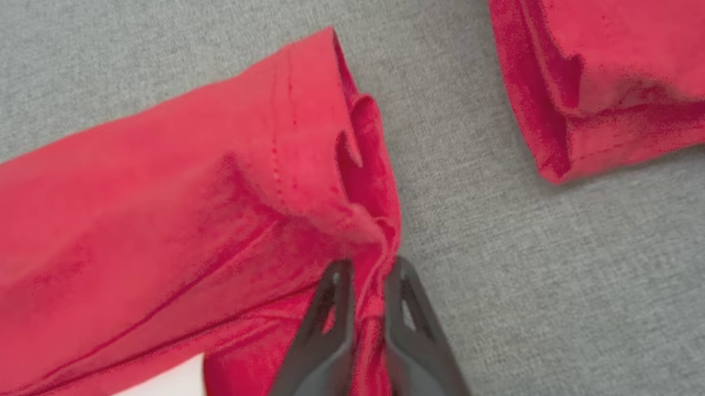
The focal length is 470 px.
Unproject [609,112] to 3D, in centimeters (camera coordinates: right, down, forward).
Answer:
(6.1, -2.0, 11.4)

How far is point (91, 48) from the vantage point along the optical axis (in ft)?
0.621

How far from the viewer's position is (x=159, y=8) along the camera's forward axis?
19.3 cm

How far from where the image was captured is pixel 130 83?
0.176 meters

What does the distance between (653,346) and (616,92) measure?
0.063m

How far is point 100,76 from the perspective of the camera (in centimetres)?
18.1

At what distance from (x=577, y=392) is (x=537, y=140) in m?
0.065

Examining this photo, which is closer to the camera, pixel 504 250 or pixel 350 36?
pixel 504 250

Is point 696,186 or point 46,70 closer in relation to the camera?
point 696,186

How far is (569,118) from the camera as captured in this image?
114 mm

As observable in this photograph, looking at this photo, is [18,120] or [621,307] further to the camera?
[18,120]

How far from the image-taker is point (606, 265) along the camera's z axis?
123mm

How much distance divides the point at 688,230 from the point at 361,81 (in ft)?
0.344

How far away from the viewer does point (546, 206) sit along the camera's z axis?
0.434ft

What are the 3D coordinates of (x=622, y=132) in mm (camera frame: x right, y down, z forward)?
(66, -16, 116)

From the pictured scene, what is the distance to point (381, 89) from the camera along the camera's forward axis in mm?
156

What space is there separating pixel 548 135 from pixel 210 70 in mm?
117

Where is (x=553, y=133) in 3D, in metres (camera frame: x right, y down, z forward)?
(0.053, -0.017, 0.126)

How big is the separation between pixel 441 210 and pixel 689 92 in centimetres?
6.4

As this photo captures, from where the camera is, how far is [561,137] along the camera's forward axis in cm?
12.4
